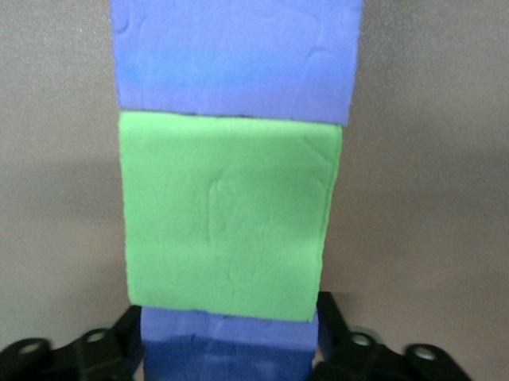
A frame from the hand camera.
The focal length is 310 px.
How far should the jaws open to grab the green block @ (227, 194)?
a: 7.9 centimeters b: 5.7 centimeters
b

